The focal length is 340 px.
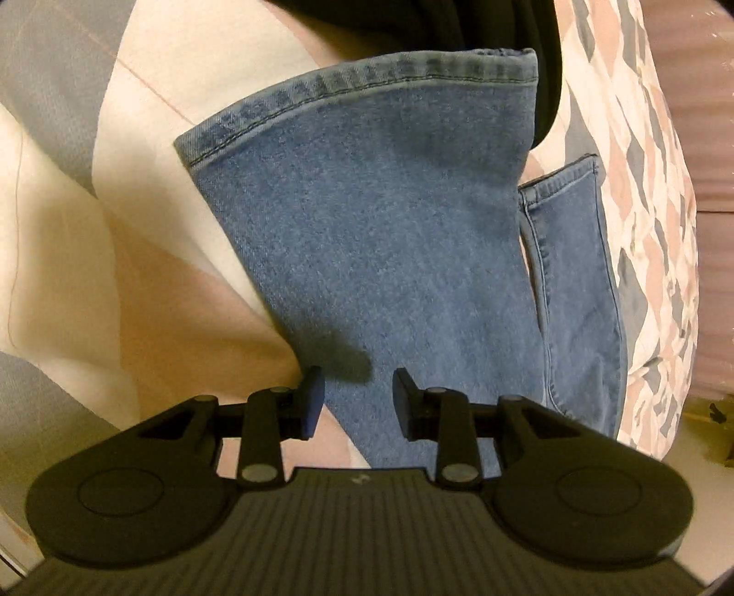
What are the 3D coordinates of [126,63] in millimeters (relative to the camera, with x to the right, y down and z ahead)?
(-88, -86, 83)

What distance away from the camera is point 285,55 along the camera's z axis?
0.377 feet

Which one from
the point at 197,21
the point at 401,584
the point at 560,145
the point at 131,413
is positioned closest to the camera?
the point at 401,584

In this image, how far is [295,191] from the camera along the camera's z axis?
0.430 feet

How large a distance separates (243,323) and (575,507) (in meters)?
0.126

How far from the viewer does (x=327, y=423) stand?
0.509 feet

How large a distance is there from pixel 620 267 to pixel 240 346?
446 mm

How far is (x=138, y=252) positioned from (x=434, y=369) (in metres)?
0.158

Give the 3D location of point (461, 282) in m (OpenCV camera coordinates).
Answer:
(0.057, -0.006, 0.186)

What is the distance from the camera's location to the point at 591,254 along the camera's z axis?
0.295 metres

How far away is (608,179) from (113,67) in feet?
1.427

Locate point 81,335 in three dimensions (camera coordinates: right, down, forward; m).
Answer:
(-0.109, 0.017, 0.099)

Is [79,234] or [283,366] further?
[283,366]

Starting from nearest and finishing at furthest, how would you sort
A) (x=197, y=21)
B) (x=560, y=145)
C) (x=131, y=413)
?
(x=197, y=21)
(x=131, y=413)
(x=560, y=145)

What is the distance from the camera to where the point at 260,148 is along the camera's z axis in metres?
0.120

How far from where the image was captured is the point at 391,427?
0.174 m

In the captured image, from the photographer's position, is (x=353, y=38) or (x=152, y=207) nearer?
(x=152, y=207)

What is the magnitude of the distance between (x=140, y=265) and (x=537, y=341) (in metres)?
0.275

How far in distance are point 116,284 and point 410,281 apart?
13.2 cm

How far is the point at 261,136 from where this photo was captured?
0.388ft

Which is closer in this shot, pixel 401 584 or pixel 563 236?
pixel 401 584

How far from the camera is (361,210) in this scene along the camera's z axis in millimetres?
147

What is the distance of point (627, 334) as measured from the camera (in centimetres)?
37.5
